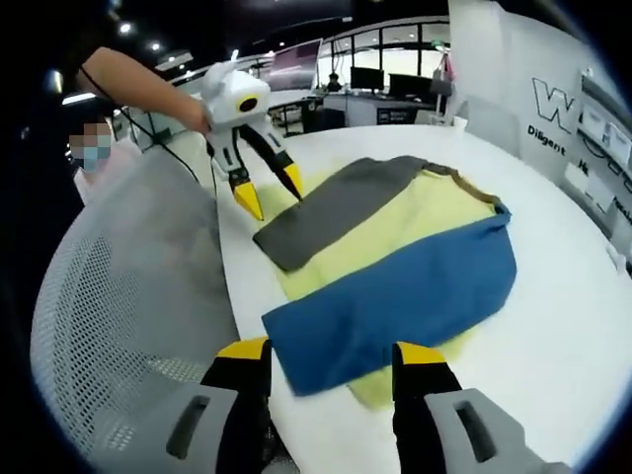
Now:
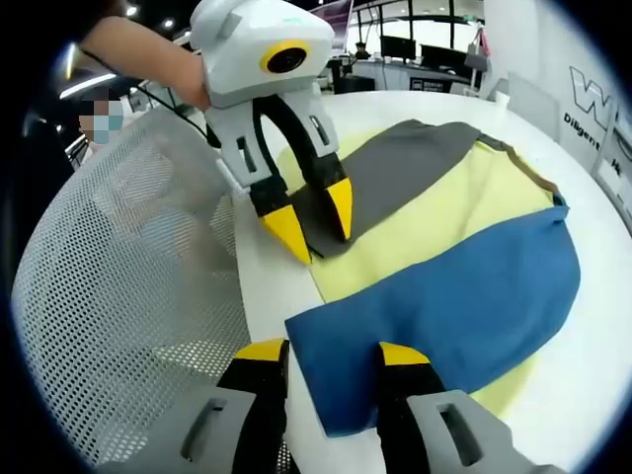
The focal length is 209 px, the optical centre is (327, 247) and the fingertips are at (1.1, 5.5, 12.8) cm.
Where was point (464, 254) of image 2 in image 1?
[399, 261]
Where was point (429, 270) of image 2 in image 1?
[367, 274]
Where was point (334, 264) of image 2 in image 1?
[295, 274]
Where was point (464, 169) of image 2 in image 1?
[408, 194]
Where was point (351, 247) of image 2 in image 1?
[307, 262]
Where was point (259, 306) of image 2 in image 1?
[242, 306]
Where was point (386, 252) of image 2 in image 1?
[336, 263]
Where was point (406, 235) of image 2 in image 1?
[352, 250]
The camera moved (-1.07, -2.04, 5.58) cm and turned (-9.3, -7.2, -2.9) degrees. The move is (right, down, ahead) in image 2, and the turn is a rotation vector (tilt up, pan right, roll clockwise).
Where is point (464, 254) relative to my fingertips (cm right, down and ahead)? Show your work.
In image 1: (399, 261)
Lens distortion: too large to triangulate
Depth ≈ 13.9 cm
Right of the camera ≈ 10.7 cm
Down from the camera ≈ 0.6 cm
Offset = (right, down, depth) − fingertips = (10.7, 0.6, 13.9) − (1.1, 5.5, 12.8) = (9.6, -4.9, 1.1) cm
If I closed now, would that point be between the fingertips? no
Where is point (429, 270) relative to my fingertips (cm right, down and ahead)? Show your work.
In image 1: (367, 274)
Lens distortion: too large to triangulate
Depth ≈ 13.8 cm
Right of the camera ≈ 7.3 cm
Down from the camera ≈ 1.7 cm
Offset = (right, down, depth) − fingertips = (7.3, 1.7, 13.8) − (1.1, 5.5, 12.8) = (6.2, -3.8, 1.0) cm
If I closed now, would that point be between the fingertips? no
